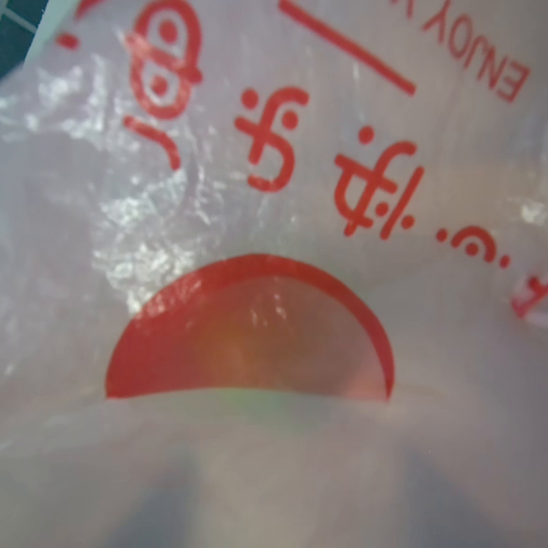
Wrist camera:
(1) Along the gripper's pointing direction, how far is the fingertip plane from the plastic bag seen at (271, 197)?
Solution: 1.9 cm
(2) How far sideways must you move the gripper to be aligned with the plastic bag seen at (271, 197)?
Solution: left: 0.5 cm
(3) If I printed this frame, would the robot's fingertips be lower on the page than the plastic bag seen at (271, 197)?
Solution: yes
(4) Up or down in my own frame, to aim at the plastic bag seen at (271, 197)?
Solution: up
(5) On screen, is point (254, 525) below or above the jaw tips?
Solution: below
